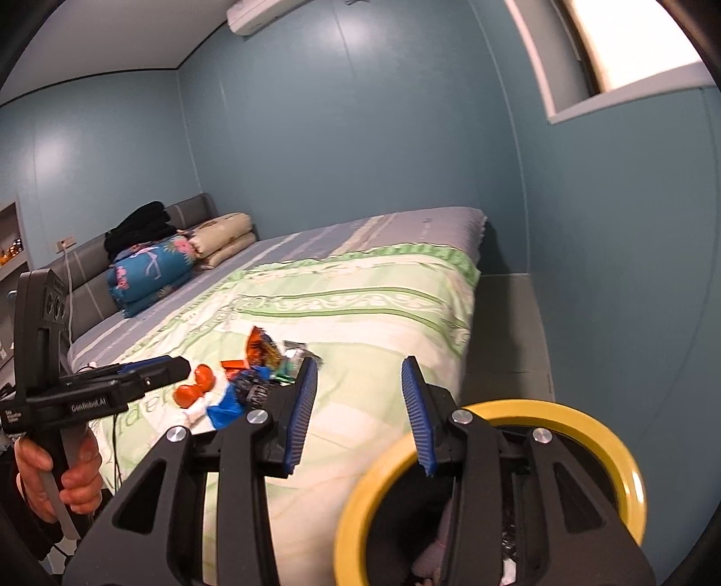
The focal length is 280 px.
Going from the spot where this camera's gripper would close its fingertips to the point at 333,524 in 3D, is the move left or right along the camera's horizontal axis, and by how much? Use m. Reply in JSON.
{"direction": "left", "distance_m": 0.026}

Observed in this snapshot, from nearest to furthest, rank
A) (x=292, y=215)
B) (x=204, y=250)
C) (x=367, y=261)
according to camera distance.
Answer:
(x=367, y=261), (x=204, y=250), (x=292, y=215)

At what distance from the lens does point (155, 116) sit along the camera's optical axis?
5.650ft

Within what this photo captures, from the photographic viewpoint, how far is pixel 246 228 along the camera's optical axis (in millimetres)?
2122

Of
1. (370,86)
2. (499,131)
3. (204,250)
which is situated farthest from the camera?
(204,250)

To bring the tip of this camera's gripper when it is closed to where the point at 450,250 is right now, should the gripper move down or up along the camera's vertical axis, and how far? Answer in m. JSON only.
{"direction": "up", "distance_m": 0.171}

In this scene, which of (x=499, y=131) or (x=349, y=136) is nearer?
(x=499, y=131)

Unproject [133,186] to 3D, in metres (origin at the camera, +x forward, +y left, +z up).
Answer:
(1.680, 1.972, 0.927)

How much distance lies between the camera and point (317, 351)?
464 mm

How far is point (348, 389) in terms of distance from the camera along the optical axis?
0.358m

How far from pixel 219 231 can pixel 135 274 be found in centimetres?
77.2

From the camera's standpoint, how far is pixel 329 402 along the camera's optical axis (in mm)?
344

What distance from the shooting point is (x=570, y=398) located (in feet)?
1.790

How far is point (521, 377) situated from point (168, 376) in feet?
3.462

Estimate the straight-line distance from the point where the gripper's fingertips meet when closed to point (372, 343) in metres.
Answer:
0.311

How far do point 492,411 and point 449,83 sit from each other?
1.641m

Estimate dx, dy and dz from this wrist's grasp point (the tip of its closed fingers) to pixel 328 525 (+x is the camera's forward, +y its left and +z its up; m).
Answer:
(0.067, 0.030, -0.189)

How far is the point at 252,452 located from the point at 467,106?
169.1 cm

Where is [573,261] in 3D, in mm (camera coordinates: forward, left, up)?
(589, -587, 85)

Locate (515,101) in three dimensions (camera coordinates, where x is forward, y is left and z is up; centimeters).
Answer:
(91.6, -73.9, 89.9)

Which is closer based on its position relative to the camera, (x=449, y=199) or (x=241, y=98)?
(x=449, y=199)

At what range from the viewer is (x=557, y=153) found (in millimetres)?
567

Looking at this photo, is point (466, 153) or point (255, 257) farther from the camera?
point (255, 257)

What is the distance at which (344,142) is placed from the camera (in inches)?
63.23

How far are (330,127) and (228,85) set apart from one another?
115.0 centimetres

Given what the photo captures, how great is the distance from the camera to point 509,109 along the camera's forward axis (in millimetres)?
1104

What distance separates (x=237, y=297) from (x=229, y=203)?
178.7cm
